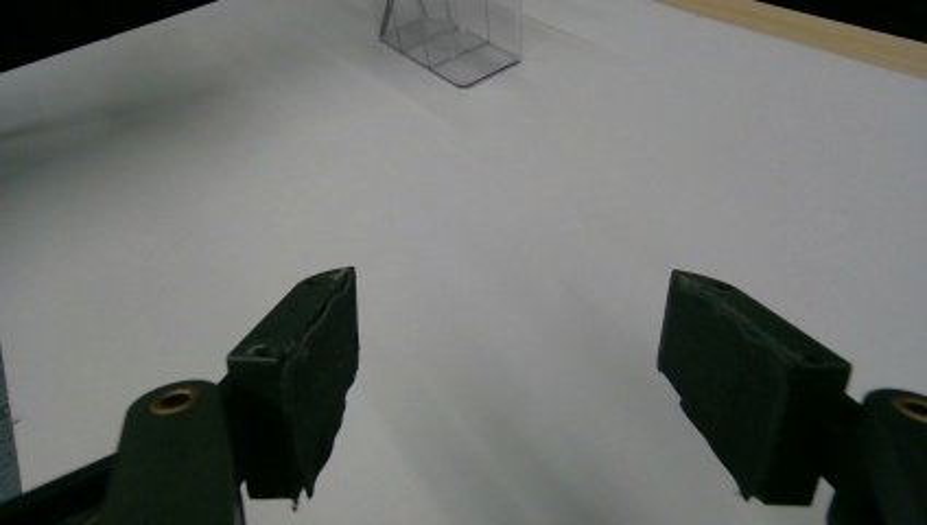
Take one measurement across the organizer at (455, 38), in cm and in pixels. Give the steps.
Actual size ≈ 10.8 cm
Edges: (388, 43), (519, 43)
Size in pixels = 519 - 388 = 131 px
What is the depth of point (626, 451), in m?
0.170
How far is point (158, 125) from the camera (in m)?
0.358
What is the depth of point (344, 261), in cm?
24.6
